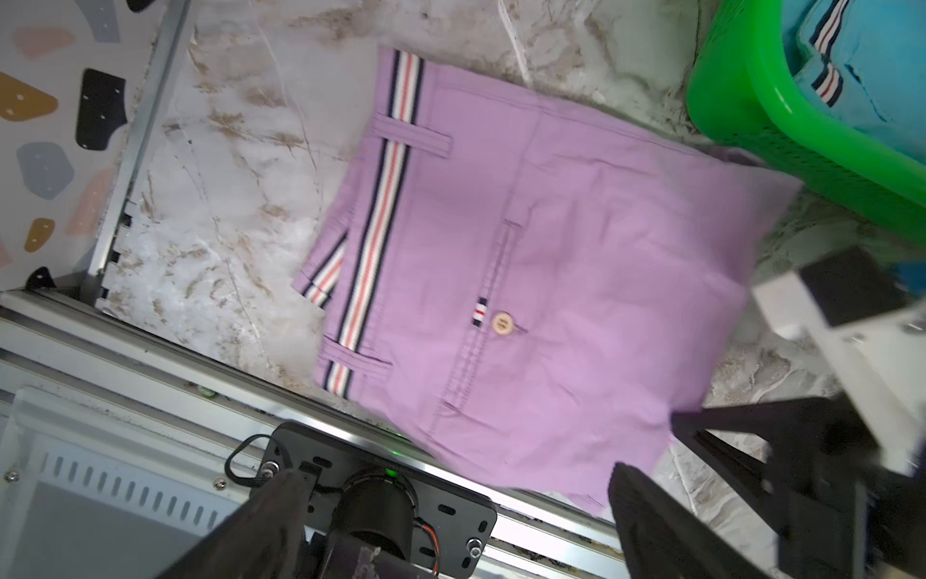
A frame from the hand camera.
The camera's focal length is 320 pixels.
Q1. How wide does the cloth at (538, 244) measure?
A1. 11.8 inches

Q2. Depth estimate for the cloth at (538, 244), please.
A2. 9.2 inches

